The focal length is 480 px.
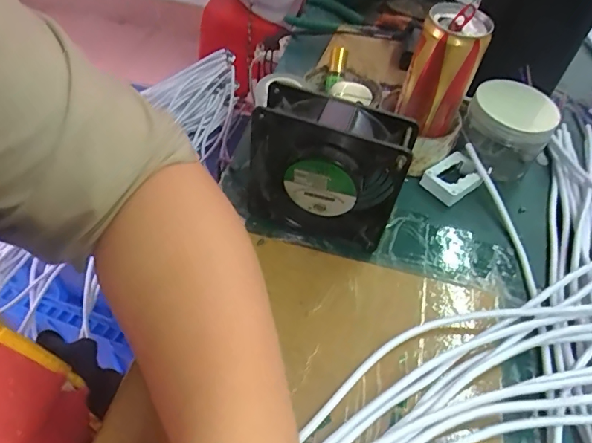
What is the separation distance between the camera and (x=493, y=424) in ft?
1.054

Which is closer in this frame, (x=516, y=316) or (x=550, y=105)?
(x=516, y=316)

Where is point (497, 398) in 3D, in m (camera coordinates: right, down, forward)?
(0.138, 0.120, 0.326)

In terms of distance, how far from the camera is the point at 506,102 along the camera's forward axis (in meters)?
0.485

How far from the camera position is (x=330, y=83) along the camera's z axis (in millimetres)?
501

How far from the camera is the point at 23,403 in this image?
0.842 ft

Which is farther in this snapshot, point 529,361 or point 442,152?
point 442,152

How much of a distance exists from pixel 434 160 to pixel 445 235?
0.256ft

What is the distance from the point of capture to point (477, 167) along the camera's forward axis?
1.550 ft

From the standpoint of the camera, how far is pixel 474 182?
0.463 meters

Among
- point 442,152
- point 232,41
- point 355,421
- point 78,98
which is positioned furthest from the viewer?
point 232,41

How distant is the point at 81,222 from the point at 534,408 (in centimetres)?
31.2

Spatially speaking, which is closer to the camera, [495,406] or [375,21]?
[495,406]

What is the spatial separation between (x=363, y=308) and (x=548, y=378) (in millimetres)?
138

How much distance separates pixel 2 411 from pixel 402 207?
1.140ft

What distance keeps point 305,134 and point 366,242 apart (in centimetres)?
11.2

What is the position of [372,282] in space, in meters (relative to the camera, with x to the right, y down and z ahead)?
(0.063, 0.050, 0.393)

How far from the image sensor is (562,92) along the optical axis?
585 millimetres

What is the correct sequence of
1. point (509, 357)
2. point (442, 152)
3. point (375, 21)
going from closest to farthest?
point (509, 357)
point (442, 152)
point (375, 21)

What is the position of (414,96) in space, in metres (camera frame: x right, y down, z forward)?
(0.110, -0.115, 0.442)

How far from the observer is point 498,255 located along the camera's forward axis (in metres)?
0.427

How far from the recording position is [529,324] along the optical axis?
14.24 inches

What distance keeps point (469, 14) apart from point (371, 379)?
296 mm
